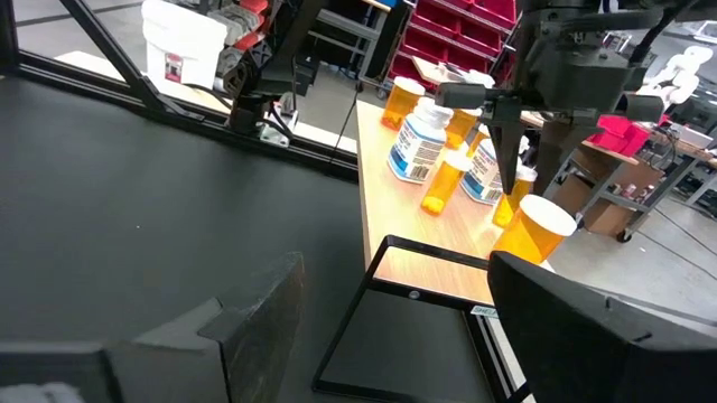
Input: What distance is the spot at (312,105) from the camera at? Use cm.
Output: The depth is 324.2 cm.
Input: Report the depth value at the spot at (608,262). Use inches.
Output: The spot at (608,262) sits about 112.6 in away.
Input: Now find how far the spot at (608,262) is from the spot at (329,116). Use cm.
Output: I'd say 257.8 cm.
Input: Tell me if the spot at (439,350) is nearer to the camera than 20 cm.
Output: No
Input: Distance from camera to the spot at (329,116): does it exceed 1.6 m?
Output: Yes
